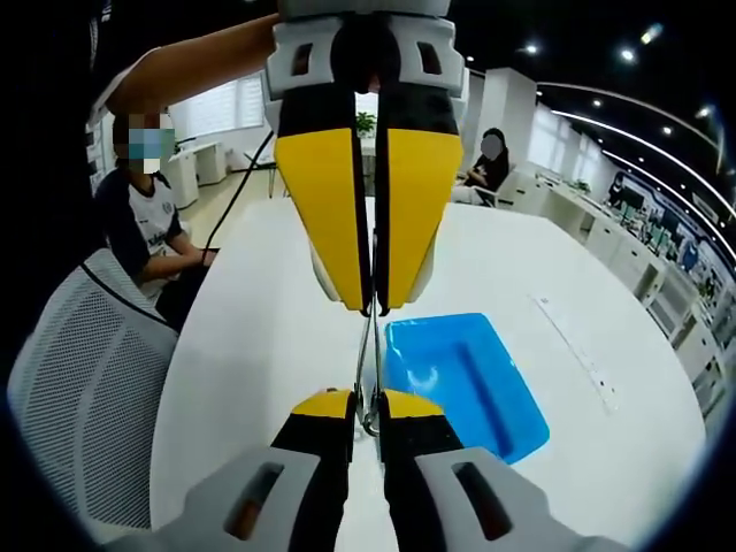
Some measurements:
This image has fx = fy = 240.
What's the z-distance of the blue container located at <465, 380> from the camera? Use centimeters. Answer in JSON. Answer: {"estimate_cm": 24.2}
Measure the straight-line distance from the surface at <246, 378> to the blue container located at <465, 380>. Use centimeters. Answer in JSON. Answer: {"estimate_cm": 23.8}
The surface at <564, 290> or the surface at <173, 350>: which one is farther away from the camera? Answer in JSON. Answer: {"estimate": "surface at <564, 290>"}
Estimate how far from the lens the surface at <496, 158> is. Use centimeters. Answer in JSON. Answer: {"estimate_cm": 180.8}
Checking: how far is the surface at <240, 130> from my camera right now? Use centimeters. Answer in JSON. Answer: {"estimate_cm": 314.9}
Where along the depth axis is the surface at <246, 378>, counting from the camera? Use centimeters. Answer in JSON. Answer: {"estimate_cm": 21.8}
